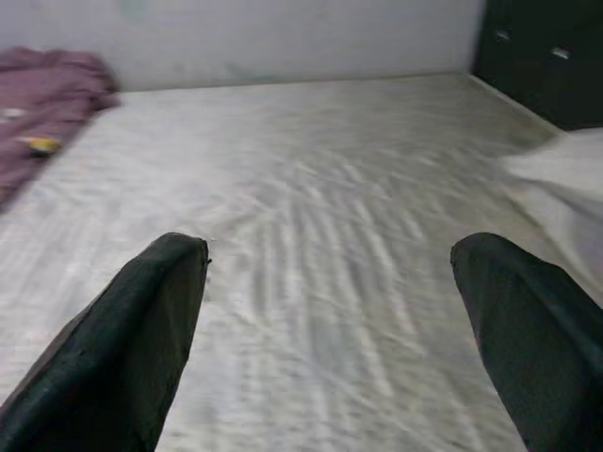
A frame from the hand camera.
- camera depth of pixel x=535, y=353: 7.2 centimetres
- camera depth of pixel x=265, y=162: 85.6 centimetres
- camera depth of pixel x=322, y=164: 84.2 centimetres
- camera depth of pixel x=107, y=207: 73.4 centimetres
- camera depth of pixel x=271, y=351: 47.1 centimetres
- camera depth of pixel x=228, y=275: 57.9 centimetres
